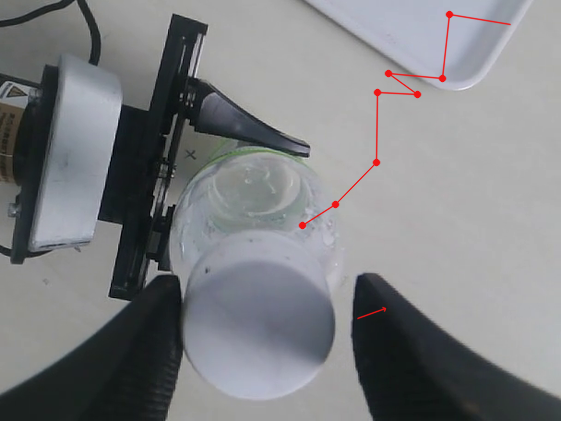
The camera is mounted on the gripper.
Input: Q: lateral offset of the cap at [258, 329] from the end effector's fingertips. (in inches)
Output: 0.1 inches to the left.
